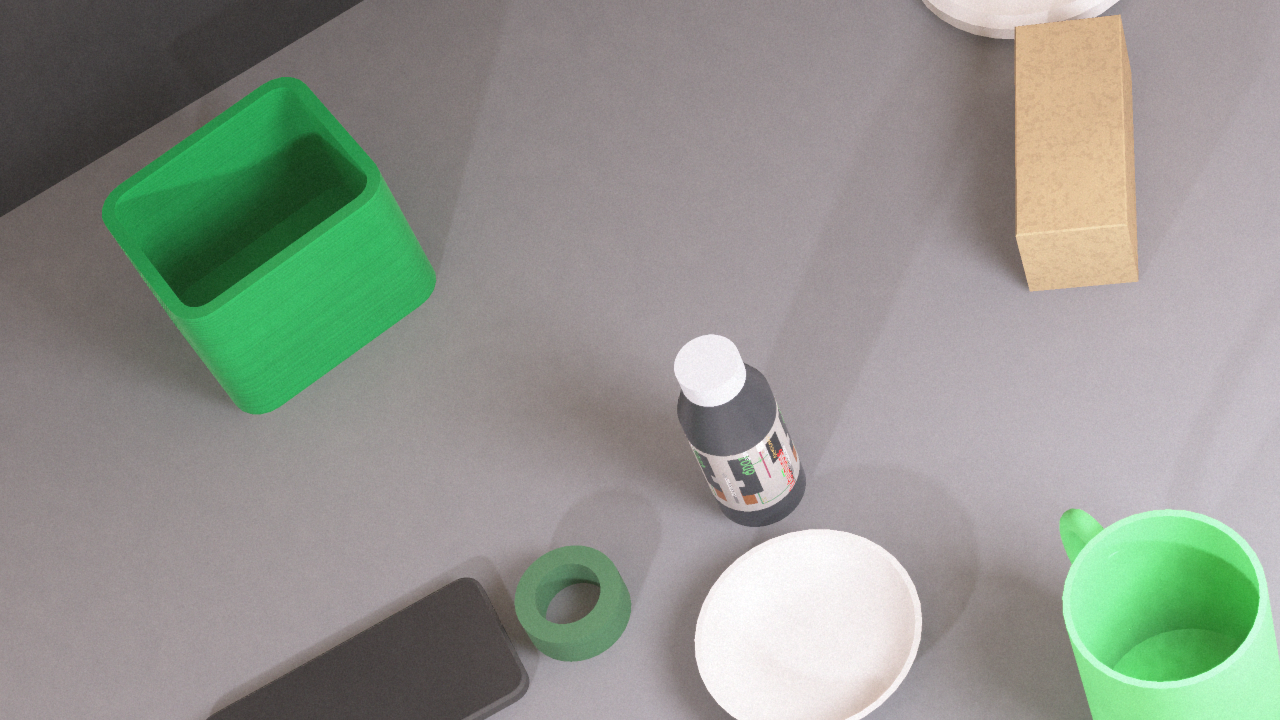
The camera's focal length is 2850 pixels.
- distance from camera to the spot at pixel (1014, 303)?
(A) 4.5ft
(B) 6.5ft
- (A)
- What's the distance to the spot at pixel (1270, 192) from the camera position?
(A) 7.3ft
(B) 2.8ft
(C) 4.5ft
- (C)
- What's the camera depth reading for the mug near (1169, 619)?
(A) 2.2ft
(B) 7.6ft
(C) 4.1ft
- (C)
